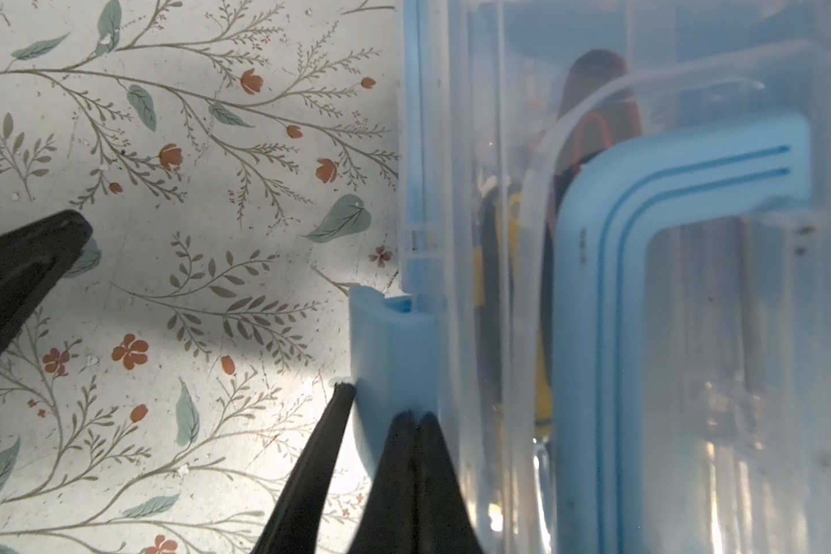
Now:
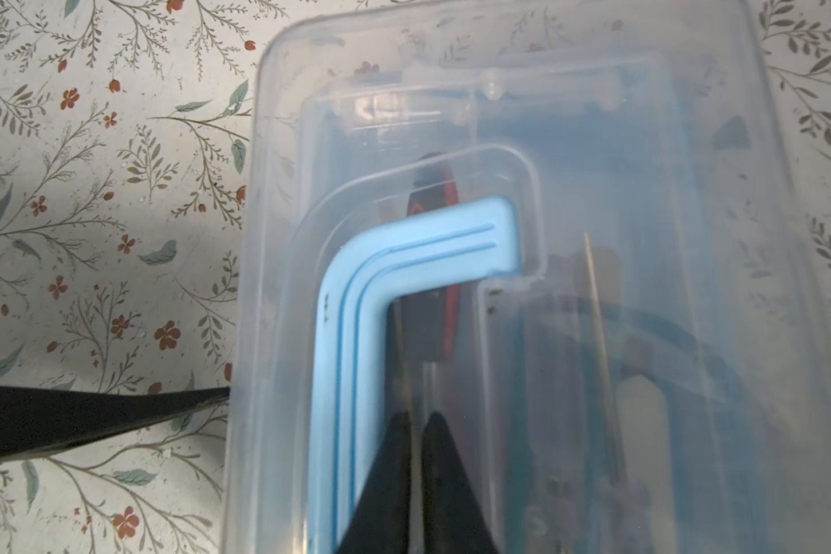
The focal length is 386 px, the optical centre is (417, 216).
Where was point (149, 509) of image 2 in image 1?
[184, 528]
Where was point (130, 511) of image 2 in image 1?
[161, 539]
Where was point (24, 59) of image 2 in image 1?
out of view
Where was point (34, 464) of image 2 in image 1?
[7, 545]
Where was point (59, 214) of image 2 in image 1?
out of view
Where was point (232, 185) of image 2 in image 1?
[149, 149]
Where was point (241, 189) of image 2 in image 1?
[164, 151]
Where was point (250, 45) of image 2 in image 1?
out of view
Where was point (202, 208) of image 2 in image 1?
[115, 188]
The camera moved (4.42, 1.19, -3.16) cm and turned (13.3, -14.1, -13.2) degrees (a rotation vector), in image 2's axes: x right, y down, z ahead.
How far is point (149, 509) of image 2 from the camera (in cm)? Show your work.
Match in image 1: (184, 528)
Lens distortion: small, but non-square pixels can throw off triangulation
Depth: about 21.8 cm
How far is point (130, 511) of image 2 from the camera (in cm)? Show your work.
Match in image 1: (161, 539)
Lens distortion: small, but non-square pixels can throw off triangulation
Depth: about 22.0 cm
